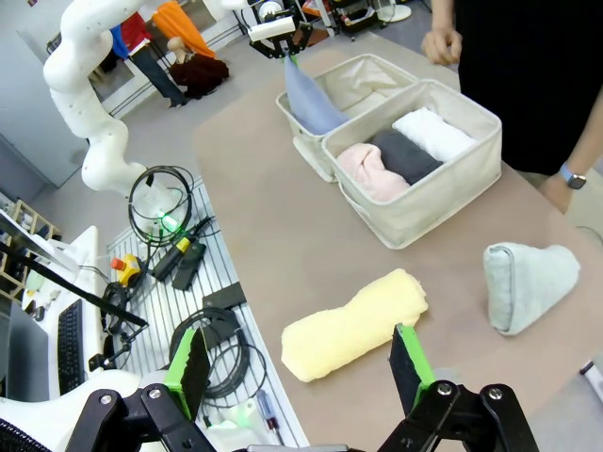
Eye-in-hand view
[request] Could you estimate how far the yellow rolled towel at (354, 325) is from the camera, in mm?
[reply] I'd estimate 488 millimeters.
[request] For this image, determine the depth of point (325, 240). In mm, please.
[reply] Around 677 millimeters.
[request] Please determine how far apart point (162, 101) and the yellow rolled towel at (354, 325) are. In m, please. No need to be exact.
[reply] approx 4.03 meters
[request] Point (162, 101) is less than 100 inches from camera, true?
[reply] nope
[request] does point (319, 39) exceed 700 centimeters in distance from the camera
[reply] nope
